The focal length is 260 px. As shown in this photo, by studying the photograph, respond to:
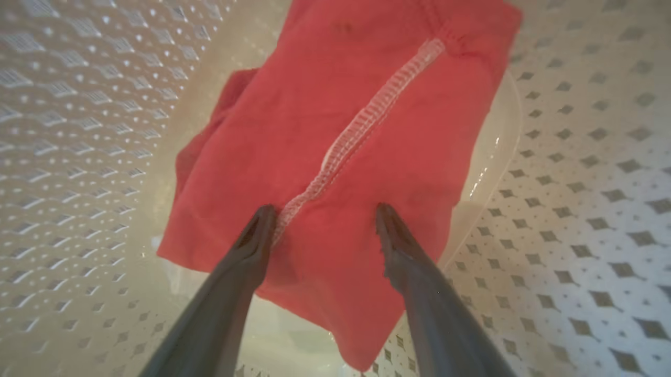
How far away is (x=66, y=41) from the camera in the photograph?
79 millimetres

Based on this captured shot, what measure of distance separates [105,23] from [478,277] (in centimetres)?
20.0

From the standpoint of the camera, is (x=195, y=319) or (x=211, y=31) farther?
(x=211, y=31)

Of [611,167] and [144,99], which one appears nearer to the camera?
[611,167]

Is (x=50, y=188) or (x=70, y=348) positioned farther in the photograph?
(x=70, y=348)

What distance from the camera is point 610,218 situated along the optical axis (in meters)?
0.094

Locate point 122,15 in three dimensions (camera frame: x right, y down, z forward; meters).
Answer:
(-0.075, -0.059, 0.088)

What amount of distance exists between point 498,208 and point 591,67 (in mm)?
79

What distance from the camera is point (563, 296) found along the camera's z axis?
102 mm

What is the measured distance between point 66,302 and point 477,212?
0.771 ft

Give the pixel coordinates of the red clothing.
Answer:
(367, 136)

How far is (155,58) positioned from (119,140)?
1.72 inches

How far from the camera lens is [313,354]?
0.190m

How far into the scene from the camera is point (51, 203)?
10.6 centimetres

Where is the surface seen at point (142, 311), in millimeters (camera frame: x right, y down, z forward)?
(-130, 89, 170)

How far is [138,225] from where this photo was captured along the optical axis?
16.2 cm

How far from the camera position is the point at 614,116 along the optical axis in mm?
87

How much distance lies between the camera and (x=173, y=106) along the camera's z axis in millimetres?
136
